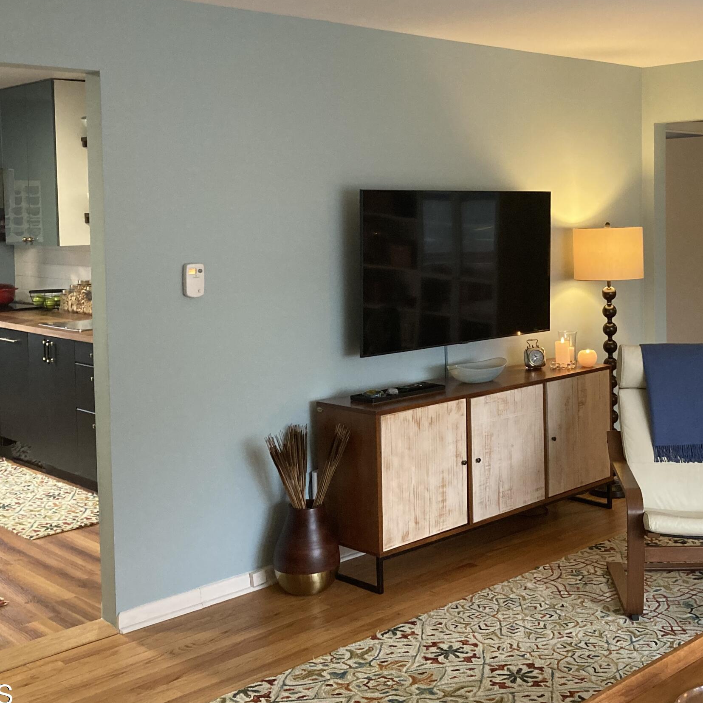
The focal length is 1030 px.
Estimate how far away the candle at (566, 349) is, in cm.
533.1
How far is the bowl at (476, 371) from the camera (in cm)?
491.7
